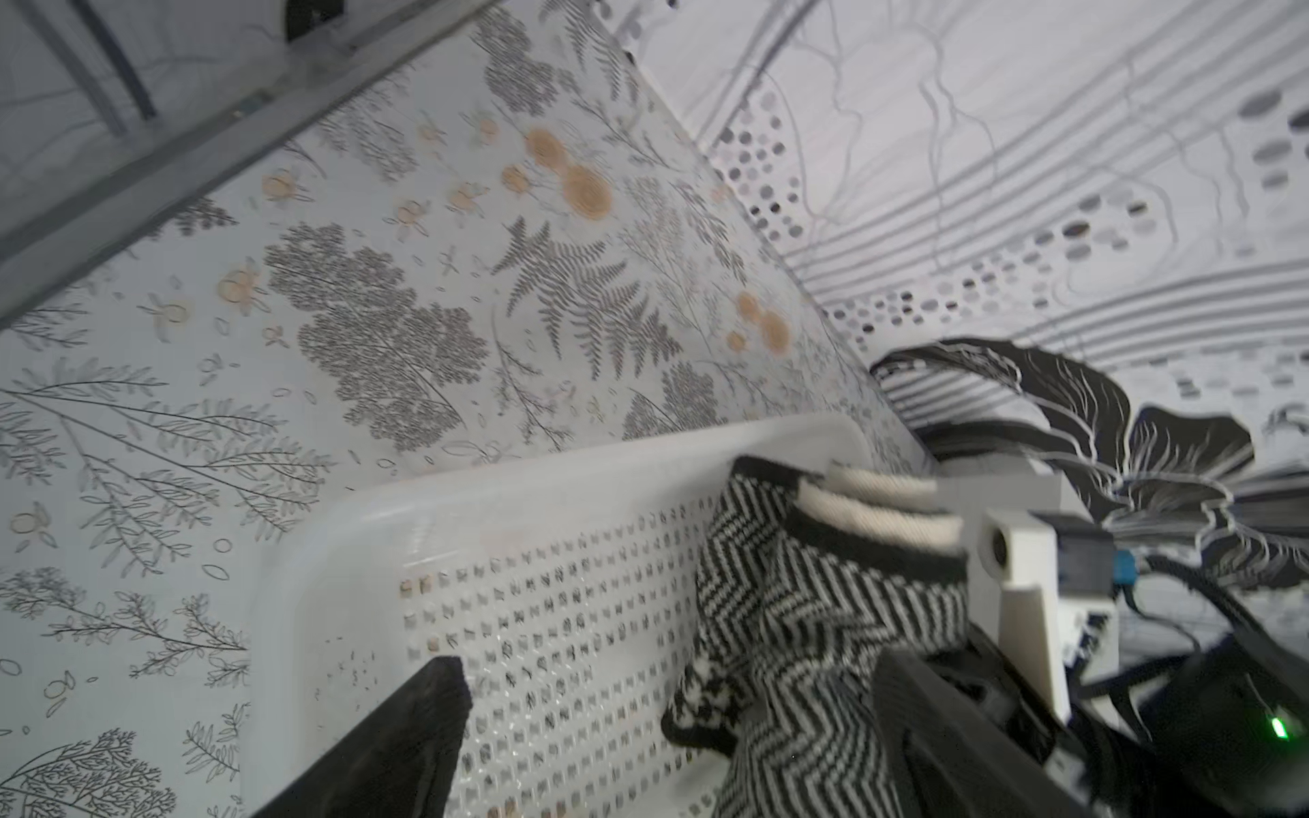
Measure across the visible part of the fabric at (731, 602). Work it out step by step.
Physical size ≈ 17.7 cm
Endpoints: (699, 747), (764, 460)
Size in the image = √((764 − 699)² + (747 − 460)²) = 294 px
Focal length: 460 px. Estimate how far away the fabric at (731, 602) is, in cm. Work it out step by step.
Depth = focal length × physical size / size in the image = 460 × 17.7 / 294 = 27.7 cm
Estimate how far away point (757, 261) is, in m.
0.454
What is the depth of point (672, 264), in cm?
39.8
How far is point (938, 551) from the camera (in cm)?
22.3
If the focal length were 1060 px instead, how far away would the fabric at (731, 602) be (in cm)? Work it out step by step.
Depth = focal length × physical size / size in the image = 1060 × 17.7 / 294 = 63.8 cm
